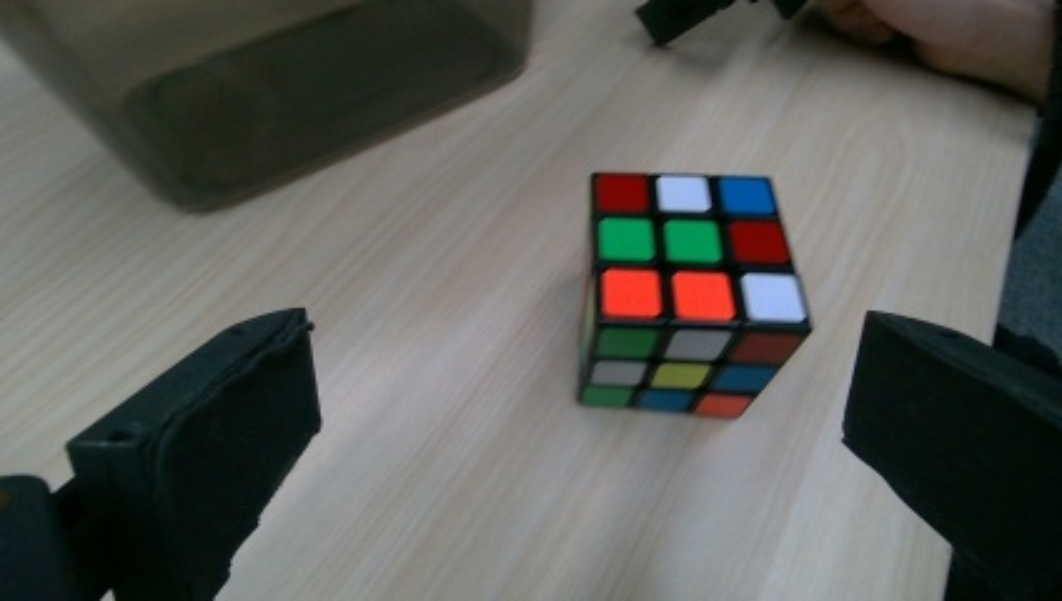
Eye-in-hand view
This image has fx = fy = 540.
What does the puzzle cube measure across, in cm? Answer: 5.7 centimeters
